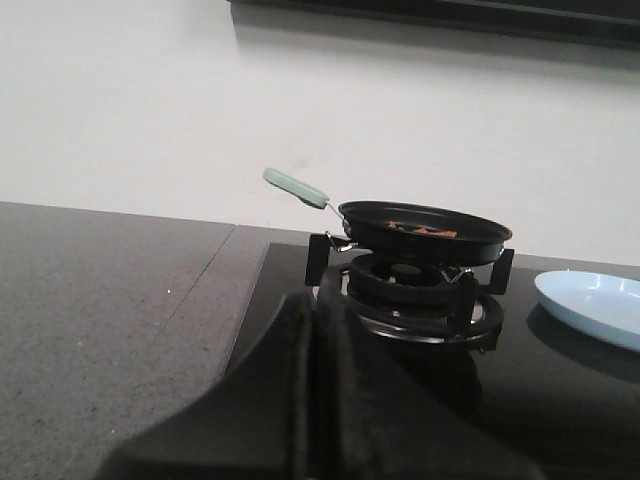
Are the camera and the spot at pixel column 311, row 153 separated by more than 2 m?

no

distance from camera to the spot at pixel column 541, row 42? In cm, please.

The camera is 69.6 cm from the spot at pixel column 541, row 42.

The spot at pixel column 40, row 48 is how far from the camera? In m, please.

Maybe 0.691 m.

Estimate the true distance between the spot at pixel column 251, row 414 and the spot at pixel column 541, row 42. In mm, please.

That's roughly 757 mm.

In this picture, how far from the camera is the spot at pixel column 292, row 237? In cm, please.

The spot at pixel column 292, row 237 sits about 71.0 cm away.

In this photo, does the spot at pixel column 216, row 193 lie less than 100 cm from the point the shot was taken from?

yes

